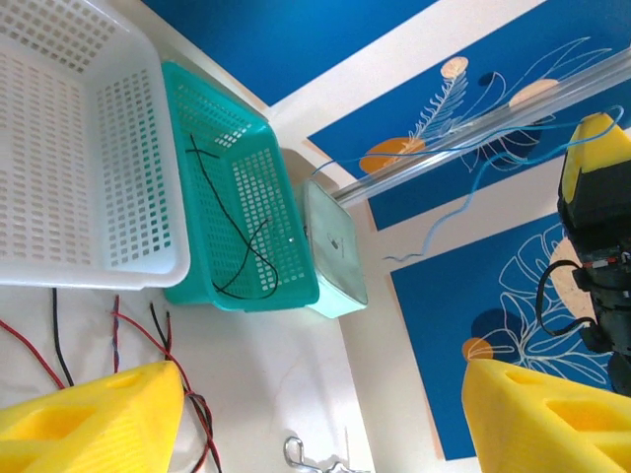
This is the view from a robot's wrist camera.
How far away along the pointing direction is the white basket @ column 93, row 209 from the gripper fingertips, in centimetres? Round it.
35 cm.
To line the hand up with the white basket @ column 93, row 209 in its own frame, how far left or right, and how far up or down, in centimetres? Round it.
Left by 26 cm, down by 9 cm.
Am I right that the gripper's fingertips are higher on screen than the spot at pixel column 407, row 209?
No.
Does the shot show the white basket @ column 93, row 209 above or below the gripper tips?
Above.
